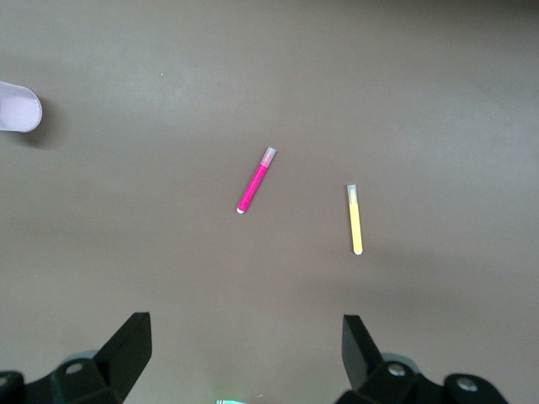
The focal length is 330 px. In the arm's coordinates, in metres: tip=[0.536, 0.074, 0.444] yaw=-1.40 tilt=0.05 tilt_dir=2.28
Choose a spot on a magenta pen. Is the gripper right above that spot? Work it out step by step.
Magenta pen: pixel (258, 174)
Where the gripper would land: (273, 201)
Gap right in the picture ~ -0.026 m
Gap up in the picture ~ 0.050 m
Picture right, in the arm's axes = (cos(yaw), sin(yaw)) = (cos(-1.40), sin(-1.40)) = (0.170, -0.985)
Picture up, in the arm's axes = (-sin(yaw), cos(yaw)) = (0.985, 0.170)
Move = gap right * picture right + gap up * picture up = -0.026 * (0.170, -0.985) + 0.050 * (0.985, 0.170) = (0.045, 0.034) m
Goal = tip + move = (0.536, 0.074) + (0.045, 0.034) = (0.581, 0.108) m
Length of the move = sqrt(0.045**2 + 0.034**2) = 0.056 m
Lined up (within 0.02 m)? 0.056 >= 0.02, so no
